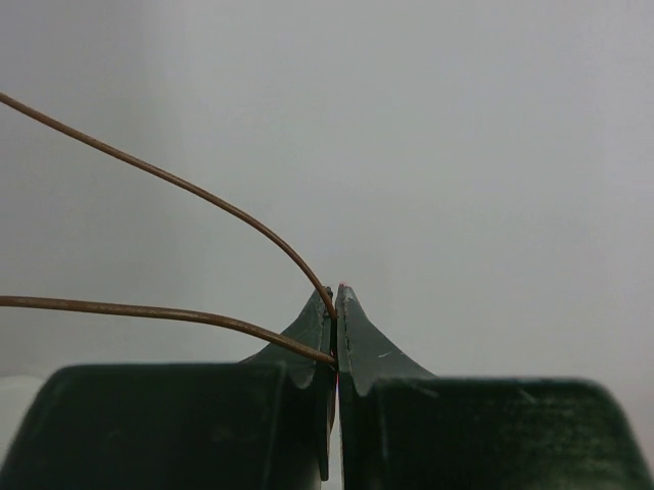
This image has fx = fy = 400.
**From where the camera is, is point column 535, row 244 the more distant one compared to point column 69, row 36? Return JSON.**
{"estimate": true}

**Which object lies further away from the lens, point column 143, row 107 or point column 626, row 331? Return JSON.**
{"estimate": "point column 626, row 331"}

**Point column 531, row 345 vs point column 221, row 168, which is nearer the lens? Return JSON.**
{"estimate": "point column 221, row 168"}

